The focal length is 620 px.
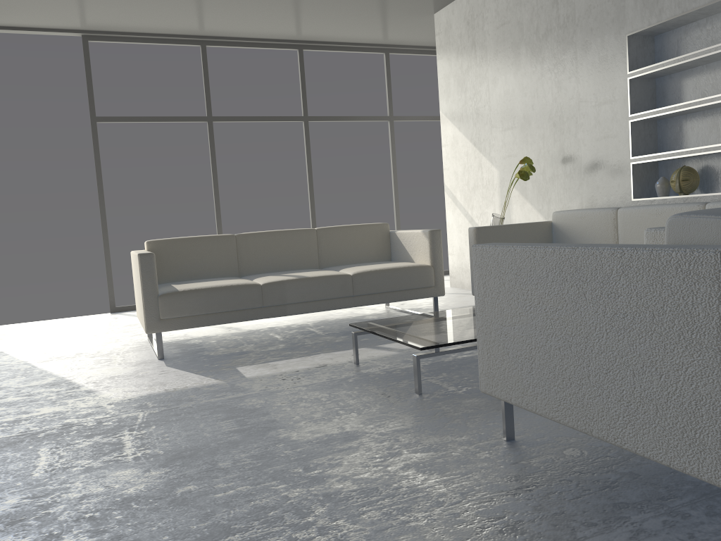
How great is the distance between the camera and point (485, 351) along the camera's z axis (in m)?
1.80

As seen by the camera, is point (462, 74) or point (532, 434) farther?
point (462, 74)

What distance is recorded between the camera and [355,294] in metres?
3.85

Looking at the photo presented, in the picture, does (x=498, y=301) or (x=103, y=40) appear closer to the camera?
(x=498, y=301)

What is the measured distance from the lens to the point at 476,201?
5345 millimetres

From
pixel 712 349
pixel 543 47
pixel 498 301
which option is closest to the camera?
pixel 712 349

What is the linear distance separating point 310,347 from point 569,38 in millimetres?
2669

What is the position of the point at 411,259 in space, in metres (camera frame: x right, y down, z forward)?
(0.35, -0.08, 4.31)

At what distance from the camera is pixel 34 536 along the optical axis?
1473mm

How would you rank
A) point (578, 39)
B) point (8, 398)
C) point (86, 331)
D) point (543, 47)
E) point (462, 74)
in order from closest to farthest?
point (8, 398), point (578, 39), point (543, 47), point (86, 331), point (462, 74)

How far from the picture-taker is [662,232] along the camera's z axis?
1.99 meters

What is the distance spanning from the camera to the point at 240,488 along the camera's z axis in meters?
1.66

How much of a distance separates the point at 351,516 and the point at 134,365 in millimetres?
2227

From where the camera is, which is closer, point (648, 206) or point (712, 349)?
point (712, 349)

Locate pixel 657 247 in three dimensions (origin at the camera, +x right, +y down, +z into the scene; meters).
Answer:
(0.58, -0.04, 1.22)

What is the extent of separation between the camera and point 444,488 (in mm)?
1574

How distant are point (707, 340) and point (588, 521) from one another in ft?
1.63

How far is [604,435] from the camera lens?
4.56 feet

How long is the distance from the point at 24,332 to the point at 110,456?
11.1 ft

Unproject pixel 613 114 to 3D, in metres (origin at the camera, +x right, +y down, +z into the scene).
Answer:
(1.57, -0.97, 3.87)

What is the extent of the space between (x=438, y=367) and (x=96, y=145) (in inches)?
164

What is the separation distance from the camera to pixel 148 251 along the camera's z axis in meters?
3.94

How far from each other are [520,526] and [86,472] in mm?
1263
